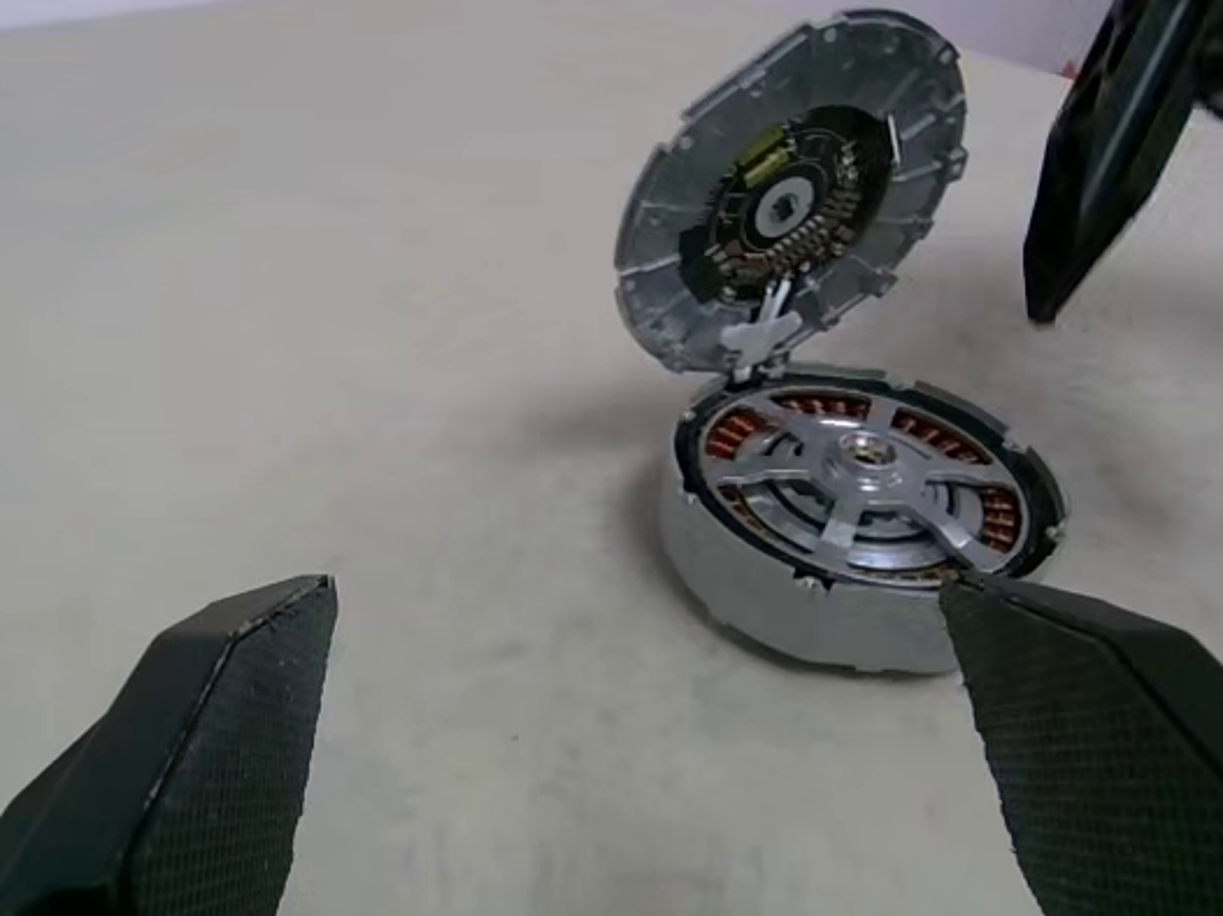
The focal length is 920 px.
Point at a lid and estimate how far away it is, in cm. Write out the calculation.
Position in the image: (787, 198)
Edges: (623, 317), (958, 74)
Size in pixels = sqrt((958 - 623)^2 + (317 - 74)^2) = 414 px
True size ≈ 7.4 cm
Distance = focal length * true size / size in pixels = 920 * 7.4 / 414 = 16.4 cm
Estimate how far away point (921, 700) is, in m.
0.187
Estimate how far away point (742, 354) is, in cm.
19.9
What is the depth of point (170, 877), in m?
0.062
